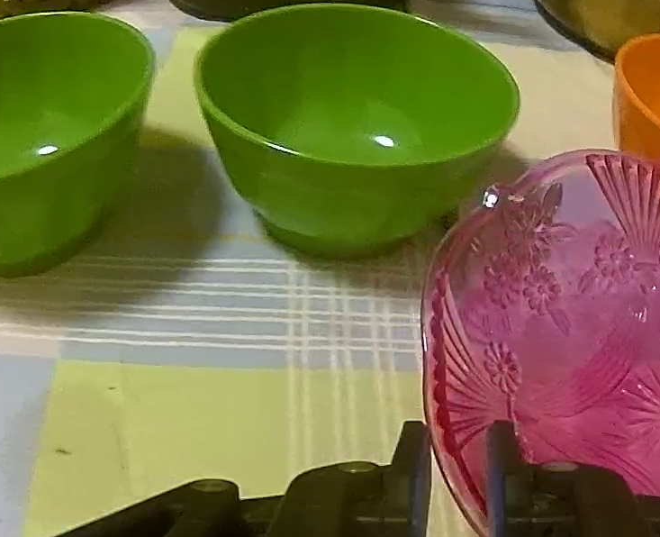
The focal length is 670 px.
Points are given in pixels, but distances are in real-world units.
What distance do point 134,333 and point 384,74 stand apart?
19.3 cm

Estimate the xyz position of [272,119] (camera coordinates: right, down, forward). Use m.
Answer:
(-0.033, -0.080, 0.357)

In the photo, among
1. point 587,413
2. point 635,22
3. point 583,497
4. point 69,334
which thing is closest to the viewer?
point 583,497

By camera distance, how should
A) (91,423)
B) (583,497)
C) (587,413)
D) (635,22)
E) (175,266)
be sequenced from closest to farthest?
(583,497)
(587,413)
(91,423)
(175,266)
(635,22)

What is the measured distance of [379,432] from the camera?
0.257 metres

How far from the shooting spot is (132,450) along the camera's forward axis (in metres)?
0.245

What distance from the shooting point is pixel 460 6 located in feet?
1.716

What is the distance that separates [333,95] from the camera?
0.369 metres

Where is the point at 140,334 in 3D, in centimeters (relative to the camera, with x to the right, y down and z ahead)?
(-8.4, 2.8, 28.5)

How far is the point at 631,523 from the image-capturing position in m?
0.078

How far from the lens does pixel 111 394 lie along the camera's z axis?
26.3 cm

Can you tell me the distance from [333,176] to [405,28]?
0.457 feet

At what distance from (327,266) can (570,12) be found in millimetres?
313

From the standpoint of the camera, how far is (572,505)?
0.092 meters

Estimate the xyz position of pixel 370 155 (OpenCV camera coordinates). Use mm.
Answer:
(21, -62, 366)

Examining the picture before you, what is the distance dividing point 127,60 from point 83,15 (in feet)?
0.153

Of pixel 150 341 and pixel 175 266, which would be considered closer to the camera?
pixel 150 341

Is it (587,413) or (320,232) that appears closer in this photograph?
(587,413)

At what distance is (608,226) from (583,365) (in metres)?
0.050

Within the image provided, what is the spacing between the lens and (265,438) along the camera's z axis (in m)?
0.253

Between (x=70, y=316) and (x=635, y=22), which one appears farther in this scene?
(x=635, y=22)

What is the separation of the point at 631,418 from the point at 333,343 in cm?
12.9

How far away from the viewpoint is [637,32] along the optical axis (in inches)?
17.12
